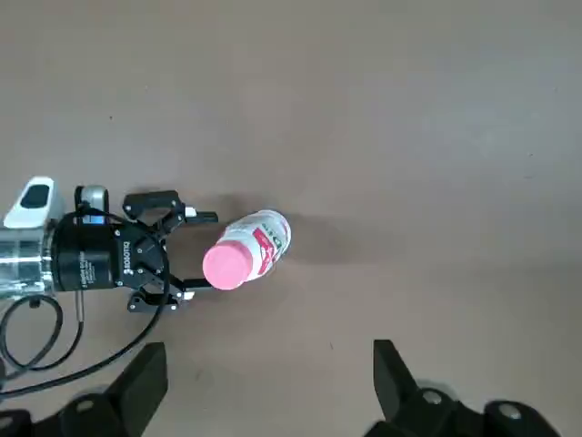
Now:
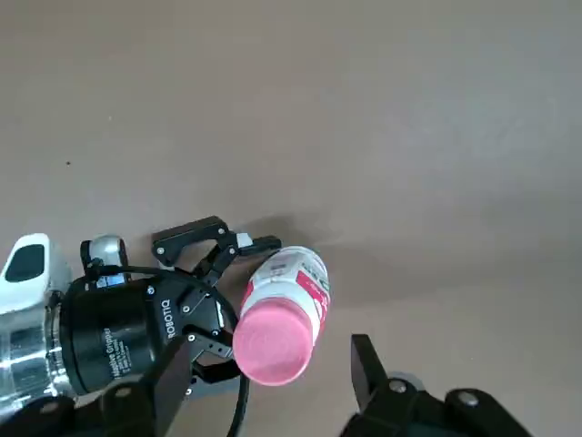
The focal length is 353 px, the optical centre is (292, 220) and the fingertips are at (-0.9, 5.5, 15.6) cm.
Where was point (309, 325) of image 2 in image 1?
[249, 262]
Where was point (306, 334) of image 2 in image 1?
[246, 267]
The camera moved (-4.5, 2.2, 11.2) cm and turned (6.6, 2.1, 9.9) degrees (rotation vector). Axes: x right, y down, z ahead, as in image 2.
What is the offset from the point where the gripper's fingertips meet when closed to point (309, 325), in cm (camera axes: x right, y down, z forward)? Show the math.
Match in image 1: (249, 262)
Lens distortion: small
Corrected for the turn = (249, 262) rotated by (-6.6, -2.1, -9.9) degrees = (246, 312)
Disparity in x = 246 - 309 = -63 px
Pixels from centre = 246 - 292 = -46 px
Depth = (focal length × move right - pixels from centre × move ahead) / disparity = (353 × (-4.5) - (-46) × 11.2) / (-63) = (-1588.5 - (-515.2)) / (-63) = -1073.3 / (-63) = 17.0 cm
Right of the camera = (x - centre x) × depth / focal length = (309 - 292) × 17.0 / 353 = 0.8 cm
Down from the camera = (y - centre y) × depth / focal length = (325 - 220) × 17.0 / 353 = 5.1 cm
From the fingertips = (right, down, depth) - fingertips = (0.8, 5.1, 17.0) - (-0.9, 5.5, 15.6) = (1.7, -0.4, 1.4) cm
Between the fingers? no
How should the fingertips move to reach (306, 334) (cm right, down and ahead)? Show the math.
Match in image 1: (246, 267)
Lens distortion: small
Corrected for the turn = (246, 267) rotated by (-6.6, -2.1, -9.9) degrees = (244, 318)
Disparity in x = 244 - 306 = -62 px
Pixels from centre = 244 - 292 = -48 px
Depth = (focal length × move right - pixels from centre × move ahead) / disparity = (353 × (-4.5) - (-48) × 11.2) / (-62) = (-1588.5 - (-537.6)) / (-62) = -1050.9 / (-62) = 17.0 cm
Right of the camera = (x - centre x) × depth / focal length = (306 - 292) × 17.0 / 353 = 0.7 cm
Down from the camera = (y - centre y) × depth / focal length = (334 - 220) × 17.0 / 353 = 5.5 cm
From the fingertips = (right, down, depth) - fingertips = (0.7, 5.5, 17.0) - (-0.9, 5.5, 15.6) = (1.6, 0.0, 1.4) cm
Between the fingers? maybe
